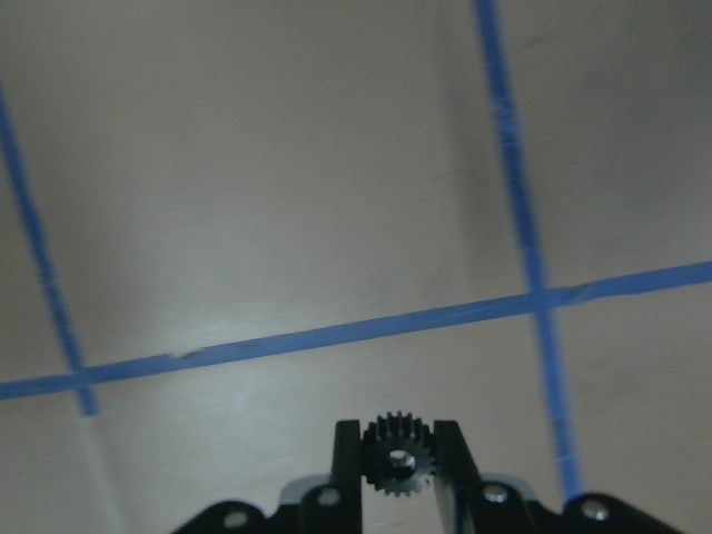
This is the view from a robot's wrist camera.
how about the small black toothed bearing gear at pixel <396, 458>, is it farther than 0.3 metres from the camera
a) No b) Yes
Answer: a)
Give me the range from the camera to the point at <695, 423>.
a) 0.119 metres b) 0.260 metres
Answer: b)
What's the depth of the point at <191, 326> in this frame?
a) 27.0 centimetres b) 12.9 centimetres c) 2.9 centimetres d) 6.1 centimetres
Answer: a)
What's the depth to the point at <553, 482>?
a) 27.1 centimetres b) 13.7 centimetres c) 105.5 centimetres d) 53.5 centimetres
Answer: a)
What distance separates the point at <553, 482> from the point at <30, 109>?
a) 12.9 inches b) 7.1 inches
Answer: a)
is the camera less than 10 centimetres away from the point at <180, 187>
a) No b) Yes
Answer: a)
